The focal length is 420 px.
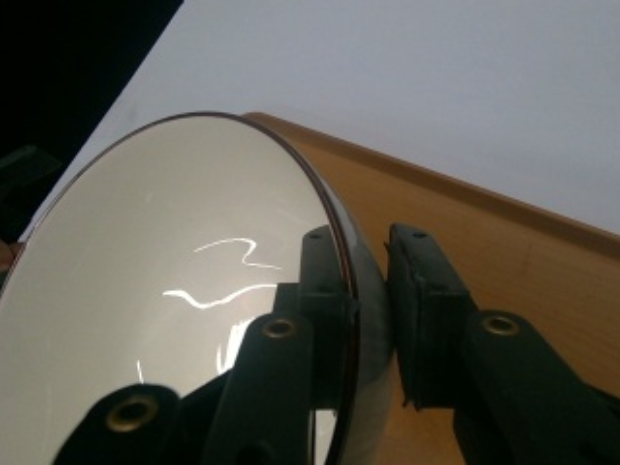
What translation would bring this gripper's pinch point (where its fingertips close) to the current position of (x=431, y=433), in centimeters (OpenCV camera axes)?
(4.7, 9.3, 9.5)

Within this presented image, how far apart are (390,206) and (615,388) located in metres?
0.15

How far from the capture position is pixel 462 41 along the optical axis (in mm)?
289

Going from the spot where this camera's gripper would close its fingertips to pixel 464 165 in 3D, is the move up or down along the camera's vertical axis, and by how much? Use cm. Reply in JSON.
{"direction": "up", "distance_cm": 4.8}

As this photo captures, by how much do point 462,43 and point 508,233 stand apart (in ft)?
0.48

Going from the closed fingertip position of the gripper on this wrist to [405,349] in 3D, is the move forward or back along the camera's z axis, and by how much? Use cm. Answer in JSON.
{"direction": "back", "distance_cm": 3.5}

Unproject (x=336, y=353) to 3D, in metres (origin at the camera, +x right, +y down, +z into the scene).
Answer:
(0.004, 0.020, 0.068)

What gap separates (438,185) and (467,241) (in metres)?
0.04

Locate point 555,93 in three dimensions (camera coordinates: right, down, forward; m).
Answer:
(0.147, -0.083, 0.245)

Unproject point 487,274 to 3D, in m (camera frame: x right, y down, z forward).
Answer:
(0.095, 0.022, 0.222)

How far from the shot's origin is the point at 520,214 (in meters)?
0.22

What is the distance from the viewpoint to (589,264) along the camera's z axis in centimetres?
20.1

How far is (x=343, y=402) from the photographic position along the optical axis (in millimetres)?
68

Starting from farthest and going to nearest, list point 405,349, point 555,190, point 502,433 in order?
point 555,190 > point 405,349 > point 502,433

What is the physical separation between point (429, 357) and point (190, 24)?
48.4 cm

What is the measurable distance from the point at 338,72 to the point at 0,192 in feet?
0.91

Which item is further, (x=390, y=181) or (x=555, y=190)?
(x=390, y=181)

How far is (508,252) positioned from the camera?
22.1 cm

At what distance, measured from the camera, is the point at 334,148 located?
11.61 inches

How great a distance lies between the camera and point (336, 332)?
0.07 m

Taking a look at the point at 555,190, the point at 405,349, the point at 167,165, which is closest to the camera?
the point at 405,349

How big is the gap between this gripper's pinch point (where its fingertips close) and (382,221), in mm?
156

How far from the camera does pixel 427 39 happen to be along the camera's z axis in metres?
0.30

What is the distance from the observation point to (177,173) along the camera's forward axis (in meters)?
0.12

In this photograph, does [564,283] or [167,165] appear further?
[564,283]

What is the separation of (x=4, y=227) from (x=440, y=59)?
355 mm

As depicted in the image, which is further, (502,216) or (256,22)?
(256,22)
